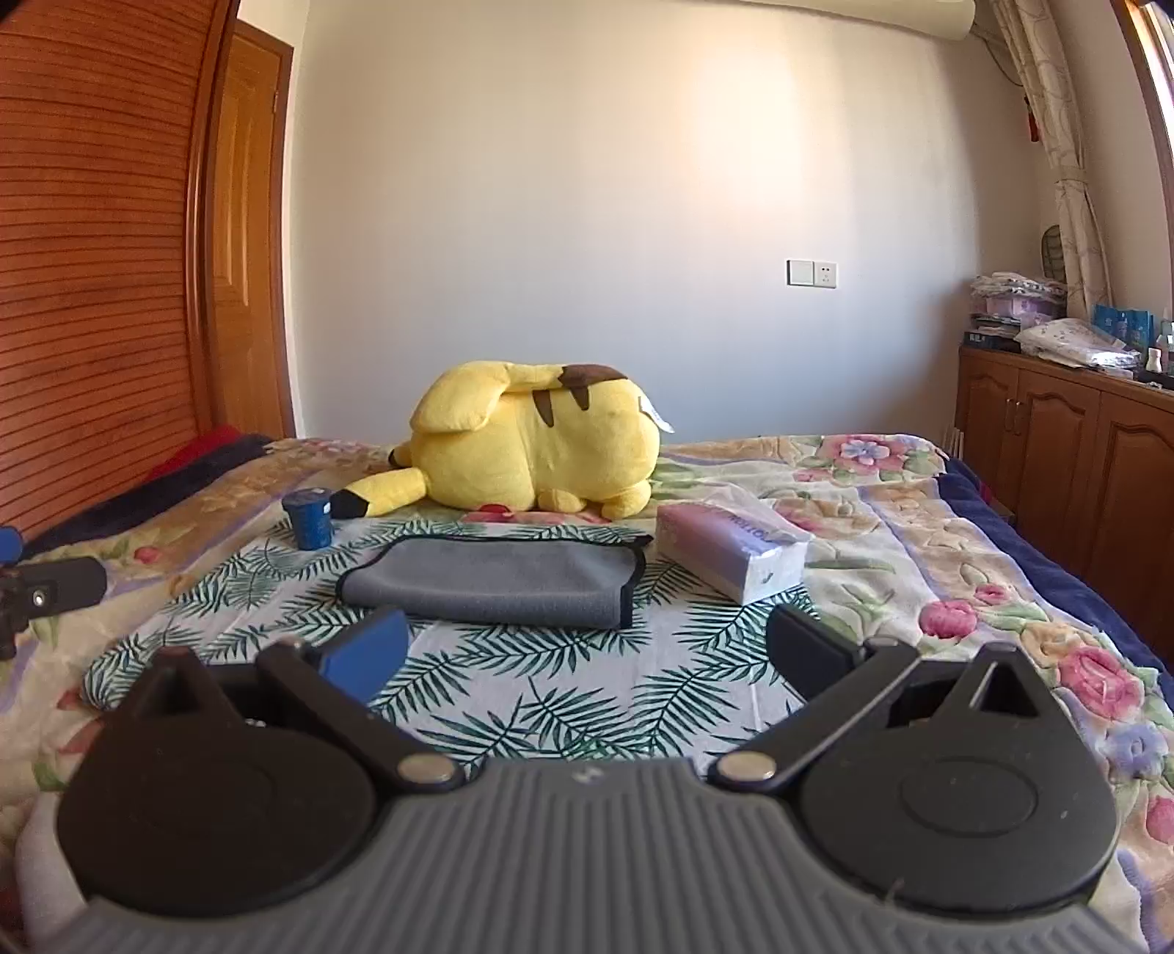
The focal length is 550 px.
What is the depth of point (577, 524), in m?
0.764
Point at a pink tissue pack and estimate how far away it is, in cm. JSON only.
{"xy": [727, 538], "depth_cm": 51.6}
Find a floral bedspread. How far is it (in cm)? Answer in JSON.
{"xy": [894, 564], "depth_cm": 59.4}
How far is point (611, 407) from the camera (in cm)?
77.7
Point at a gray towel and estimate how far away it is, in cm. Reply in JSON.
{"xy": [577, 584], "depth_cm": 51.9}
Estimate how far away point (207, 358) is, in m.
0.889
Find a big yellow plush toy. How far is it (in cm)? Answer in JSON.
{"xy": [560, 439], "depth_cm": 78.6}
